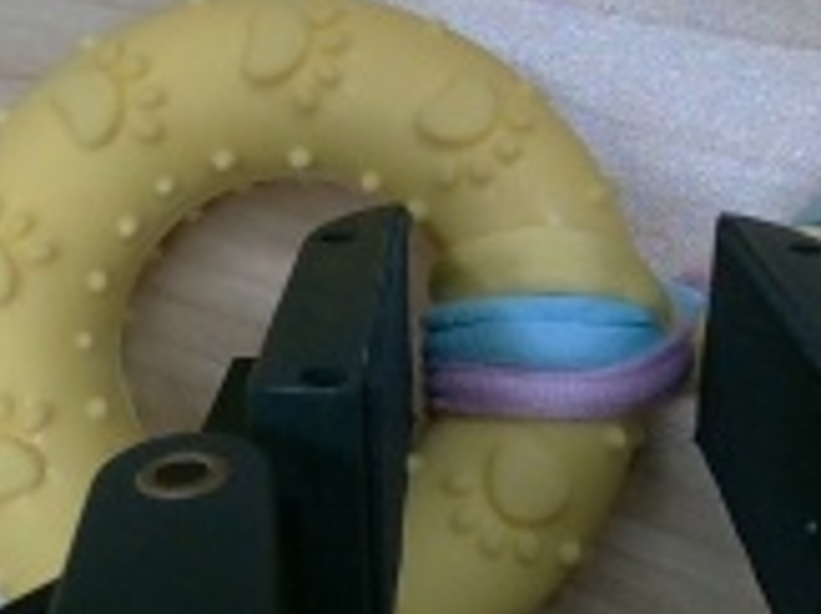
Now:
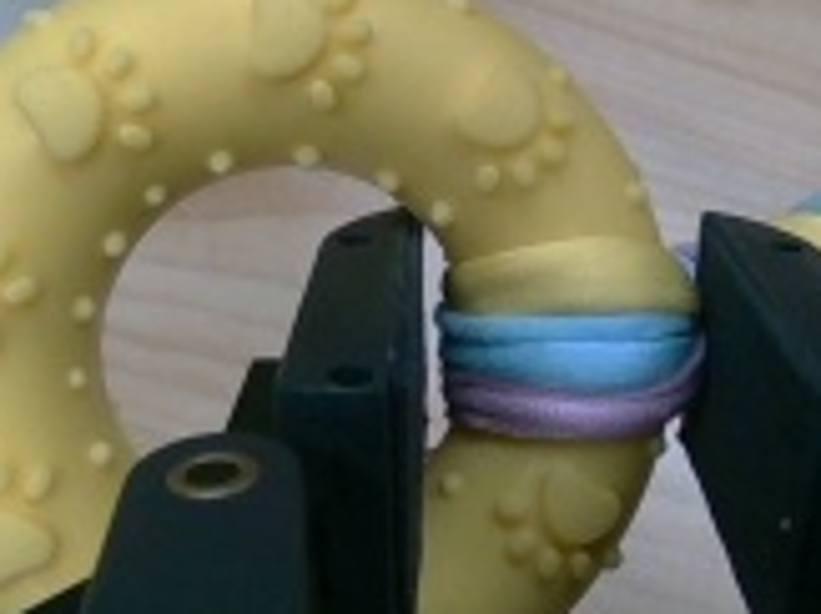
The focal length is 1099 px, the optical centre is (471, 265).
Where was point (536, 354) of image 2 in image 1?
moved
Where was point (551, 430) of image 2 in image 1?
moved
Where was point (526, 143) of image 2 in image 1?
moved
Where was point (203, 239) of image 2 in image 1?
out of view
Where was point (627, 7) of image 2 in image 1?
out of view
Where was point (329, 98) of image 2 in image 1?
moved
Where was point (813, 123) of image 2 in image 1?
out of view
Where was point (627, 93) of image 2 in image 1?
out of view
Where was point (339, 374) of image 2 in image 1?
on the gripper
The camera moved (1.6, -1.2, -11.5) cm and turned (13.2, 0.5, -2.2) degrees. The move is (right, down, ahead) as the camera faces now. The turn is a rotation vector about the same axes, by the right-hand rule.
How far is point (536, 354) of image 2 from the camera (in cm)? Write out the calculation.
Same point in image 1: it moved, so can't triangulate
Depth ~ 9.2 cm
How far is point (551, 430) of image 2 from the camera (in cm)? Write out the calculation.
Same point in image 1: it moved, so can't triangulate
Depth ~ 9.2 cm
